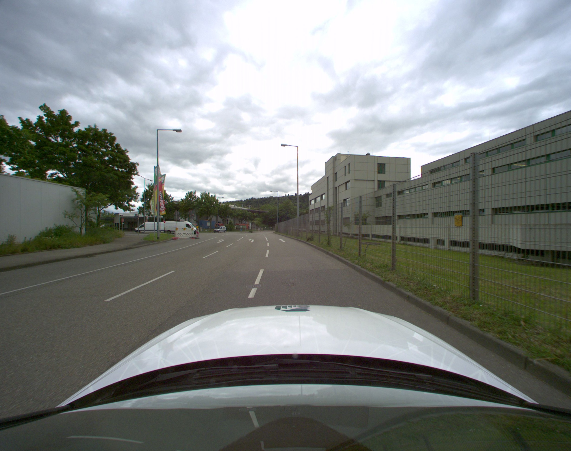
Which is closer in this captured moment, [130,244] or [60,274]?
[60,274]

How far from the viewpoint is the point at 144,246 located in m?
16.9

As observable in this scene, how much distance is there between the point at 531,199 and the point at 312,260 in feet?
72.5

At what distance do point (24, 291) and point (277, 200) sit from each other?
53.3 metres

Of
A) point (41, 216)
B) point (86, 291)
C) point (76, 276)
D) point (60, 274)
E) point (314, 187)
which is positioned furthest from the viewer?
point (314, 187)

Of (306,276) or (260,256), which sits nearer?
(306,276)

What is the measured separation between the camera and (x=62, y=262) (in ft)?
32.6

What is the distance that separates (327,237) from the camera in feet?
45.9

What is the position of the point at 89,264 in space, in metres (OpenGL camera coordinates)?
(-8.83, -1.75, -9.43)

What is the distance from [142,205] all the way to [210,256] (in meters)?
60.7

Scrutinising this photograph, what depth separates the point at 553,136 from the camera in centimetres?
249

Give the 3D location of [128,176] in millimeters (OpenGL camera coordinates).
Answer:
(-16104, 4755, -21355)

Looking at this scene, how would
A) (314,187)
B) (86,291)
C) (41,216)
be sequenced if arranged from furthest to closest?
(314,187) > (41,216) > (86,291)

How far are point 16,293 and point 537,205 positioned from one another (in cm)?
3086

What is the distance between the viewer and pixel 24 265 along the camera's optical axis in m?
8.70

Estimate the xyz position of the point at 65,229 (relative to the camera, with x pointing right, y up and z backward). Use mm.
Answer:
(-16454, -366, -15703)

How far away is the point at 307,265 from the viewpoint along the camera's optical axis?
324 inches

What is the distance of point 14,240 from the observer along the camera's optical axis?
1335 centimetres

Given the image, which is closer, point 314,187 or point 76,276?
point 76,276

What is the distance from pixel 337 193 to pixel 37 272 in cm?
4857

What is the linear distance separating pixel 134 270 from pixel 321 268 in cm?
673

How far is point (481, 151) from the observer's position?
3396 millimetres

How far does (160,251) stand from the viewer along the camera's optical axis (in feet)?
45.3
